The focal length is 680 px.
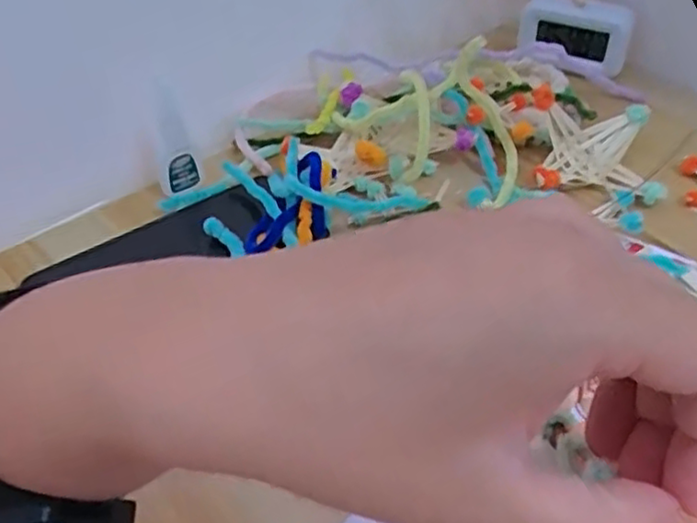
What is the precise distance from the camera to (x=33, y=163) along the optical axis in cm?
39.6

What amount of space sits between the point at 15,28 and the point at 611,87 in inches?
17.16

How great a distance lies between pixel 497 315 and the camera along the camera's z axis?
12.7 centimetres

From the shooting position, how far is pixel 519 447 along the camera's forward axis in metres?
0.141

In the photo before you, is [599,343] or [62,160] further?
[62,160]

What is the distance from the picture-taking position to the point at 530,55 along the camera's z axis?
1.715 feet

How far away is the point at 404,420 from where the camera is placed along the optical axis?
130 millimetres

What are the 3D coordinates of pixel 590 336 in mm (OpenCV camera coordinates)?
(45, 14, 127)

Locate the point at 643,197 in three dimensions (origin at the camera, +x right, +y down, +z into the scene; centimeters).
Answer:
(18.4, -4.0, 42.6)

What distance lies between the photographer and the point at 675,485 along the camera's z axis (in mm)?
154

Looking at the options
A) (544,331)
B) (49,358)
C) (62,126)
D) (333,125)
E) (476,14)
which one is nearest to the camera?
(544,331)

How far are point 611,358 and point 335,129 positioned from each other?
14.13 inches

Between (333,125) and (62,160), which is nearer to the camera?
(62,160)

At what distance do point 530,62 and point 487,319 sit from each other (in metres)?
0.442

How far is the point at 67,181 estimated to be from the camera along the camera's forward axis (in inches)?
16.96

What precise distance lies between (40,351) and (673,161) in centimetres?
42.4

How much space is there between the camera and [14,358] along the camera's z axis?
173 mm

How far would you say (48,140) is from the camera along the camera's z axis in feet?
1.258

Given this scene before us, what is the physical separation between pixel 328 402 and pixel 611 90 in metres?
0.484

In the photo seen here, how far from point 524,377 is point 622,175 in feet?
1.148

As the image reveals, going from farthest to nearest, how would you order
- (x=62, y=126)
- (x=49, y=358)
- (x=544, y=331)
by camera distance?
(x=62, y=126)
(x=49, y=358)
(x=544, y=331)

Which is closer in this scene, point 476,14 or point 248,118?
point 248,118

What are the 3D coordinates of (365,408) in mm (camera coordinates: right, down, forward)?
(3, 28, 130)
